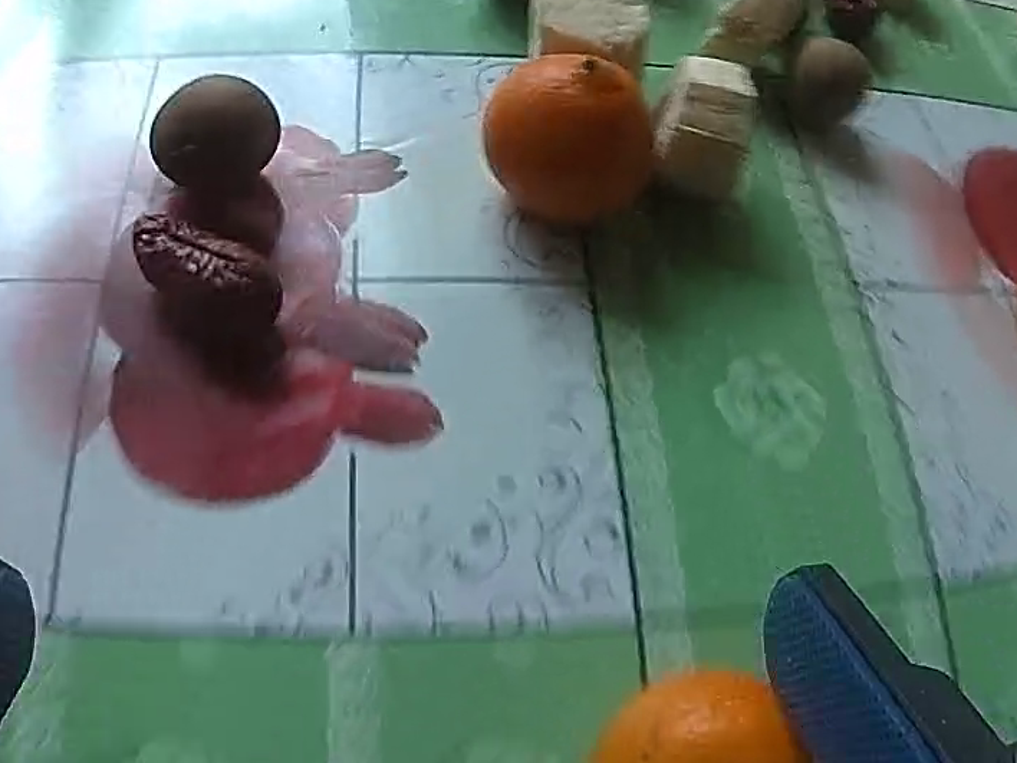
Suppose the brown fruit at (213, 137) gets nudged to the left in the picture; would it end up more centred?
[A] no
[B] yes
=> A
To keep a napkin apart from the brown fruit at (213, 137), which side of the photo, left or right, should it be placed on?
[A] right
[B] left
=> A
